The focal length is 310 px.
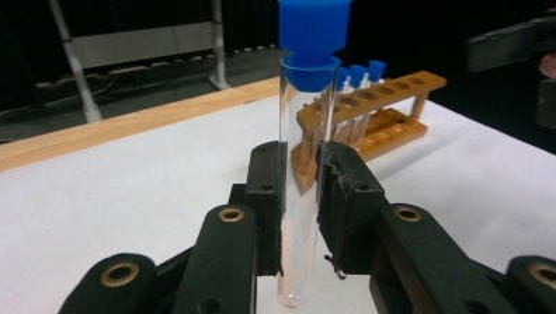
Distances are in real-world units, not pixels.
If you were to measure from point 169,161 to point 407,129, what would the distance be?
322mm

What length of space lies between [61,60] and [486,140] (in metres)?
2.119

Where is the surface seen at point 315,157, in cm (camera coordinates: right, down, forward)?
(0.9, 0.0, 7.5)

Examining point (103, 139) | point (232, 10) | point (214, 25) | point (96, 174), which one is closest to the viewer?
point (96, 174)

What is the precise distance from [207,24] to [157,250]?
5.616ft

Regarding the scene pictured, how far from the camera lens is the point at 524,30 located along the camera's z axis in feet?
0.725

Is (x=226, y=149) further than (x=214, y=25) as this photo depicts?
No

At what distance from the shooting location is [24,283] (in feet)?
0.764

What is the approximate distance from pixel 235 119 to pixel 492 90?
2.290ft

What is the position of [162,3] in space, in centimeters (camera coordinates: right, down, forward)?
(-68.9, -91.4, 179.1)

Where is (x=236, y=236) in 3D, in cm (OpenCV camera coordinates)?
(-0.9, 1.7, 6.4)

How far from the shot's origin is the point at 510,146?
43.6 centimetres

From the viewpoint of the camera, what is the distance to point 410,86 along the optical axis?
374 mm

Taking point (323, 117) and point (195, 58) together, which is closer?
point (323, 117)

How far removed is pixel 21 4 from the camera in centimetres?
151.5

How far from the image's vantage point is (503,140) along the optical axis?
446 millimetres

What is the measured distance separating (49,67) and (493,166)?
2164 mm

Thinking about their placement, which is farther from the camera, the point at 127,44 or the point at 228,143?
the point at 127,44

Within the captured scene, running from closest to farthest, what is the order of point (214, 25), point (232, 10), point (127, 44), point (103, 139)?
point (103, 139) < point (127, 44) < point (214, 25) < point (232, 10)

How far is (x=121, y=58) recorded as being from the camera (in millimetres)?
1563

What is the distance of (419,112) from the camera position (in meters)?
0.432

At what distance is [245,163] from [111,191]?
5.83 inches

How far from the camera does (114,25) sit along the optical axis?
168.7 centimetres
